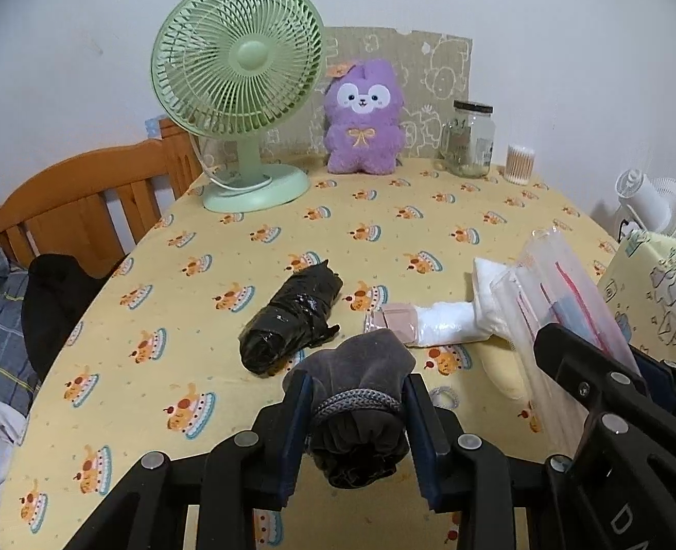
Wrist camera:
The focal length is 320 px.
The estimated depth of the point at [198, 79] from the camera is 27.3 cm.
Out of the point at [242, 379] and the point at [551, 193], the one further from the camera is the point at [551, 193].
From the camera's viewpoint, the closer of the point at [414, 127] and the point at [283, 180] is the point at [283, 180].
The point at [227, 267] lies at roughly 31.2 cm from the camera.
The range from the camera to the point at [538, 89] is 50.4 cm.
The Euclidean distance from the point at [227, 267] to the point at [242, 379] measures 14.5 cm.
